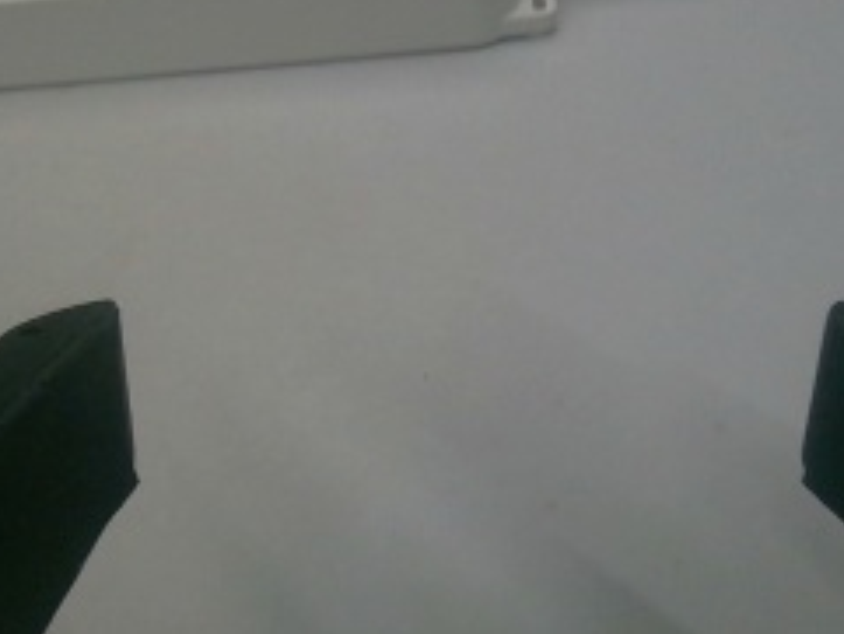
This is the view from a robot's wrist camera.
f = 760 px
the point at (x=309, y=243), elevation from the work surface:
0.0 cm
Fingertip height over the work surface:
4.1 cm
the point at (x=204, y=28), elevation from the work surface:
1.6 cm
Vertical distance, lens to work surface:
12.6 cm
